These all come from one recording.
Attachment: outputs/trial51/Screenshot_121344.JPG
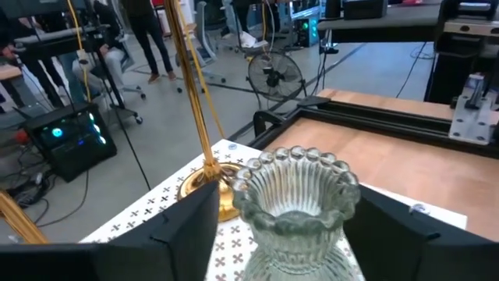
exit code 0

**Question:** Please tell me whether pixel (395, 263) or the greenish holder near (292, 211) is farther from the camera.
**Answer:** The greenish holder near (292, 211)

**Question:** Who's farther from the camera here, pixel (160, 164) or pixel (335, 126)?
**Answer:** Pixel (160, 164)

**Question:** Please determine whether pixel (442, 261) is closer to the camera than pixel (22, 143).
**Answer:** Yep

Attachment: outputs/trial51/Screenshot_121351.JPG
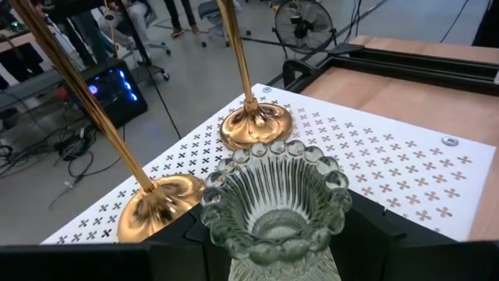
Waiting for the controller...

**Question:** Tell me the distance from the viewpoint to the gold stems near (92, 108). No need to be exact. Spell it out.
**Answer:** Twelve centimetres

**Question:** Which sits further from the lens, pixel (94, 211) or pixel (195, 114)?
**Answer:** Pixel (195, 114)

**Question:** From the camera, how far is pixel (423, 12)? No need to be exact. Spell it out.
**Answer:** Two hundred seventy-five centimetres

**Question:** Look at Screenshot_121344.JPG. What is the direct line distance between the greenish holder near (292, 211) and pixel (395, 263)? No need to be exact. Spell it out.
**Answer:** Four centimetres

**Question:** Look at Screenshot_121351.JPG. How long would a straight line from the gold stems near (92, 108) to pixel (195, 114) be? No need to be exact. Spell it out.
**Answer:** Two hundred four centimetres

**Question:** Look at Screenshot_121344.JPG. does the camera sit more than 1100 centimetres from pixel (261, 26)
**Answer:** Nope

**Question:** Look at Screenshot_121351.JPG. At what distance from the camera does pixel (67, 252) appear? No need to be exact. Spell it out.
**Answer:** Four centimetres

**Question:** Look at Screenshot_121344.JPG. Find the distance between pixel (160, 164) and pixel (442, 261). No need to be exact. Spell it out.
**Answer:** Two hundred eight centimetres

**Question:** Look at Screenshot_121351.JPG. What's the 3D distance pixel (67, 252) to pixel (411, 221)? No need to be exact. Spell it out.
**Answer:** Seven centimetres

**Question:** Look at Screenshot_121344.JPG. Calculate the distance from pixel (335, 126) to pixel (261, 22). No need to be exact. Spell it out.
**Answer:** Four hundred twenty-two centimetres

